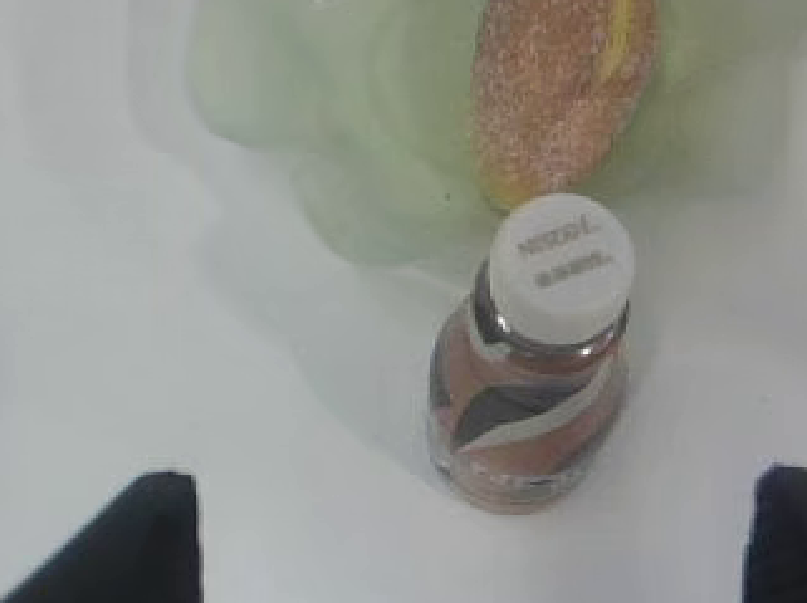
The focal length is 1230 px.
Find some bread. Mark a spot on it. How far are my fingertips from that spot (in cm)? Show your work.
Where the fingertips would meet: pixel (475, 558), depth ≈ 12.0 cm
Bread: pixel (564, 59), depth ≈ 40.8 cm
Forward = object depth - fingertip depth = 40.8 - 12.0 = 28.8 cm
Right of the fingertips ≈ 3.5 cm
Down from the fingertips ≈ -8.9 cm
Straight-line distance = √(forward² + right² + down²) = √(28.8² + 3.5² + (-8.9)²) = 30.3 cm
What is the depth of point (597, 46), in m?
0.412
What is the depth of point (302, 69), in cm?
45.7
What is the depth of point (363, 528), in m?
0.404
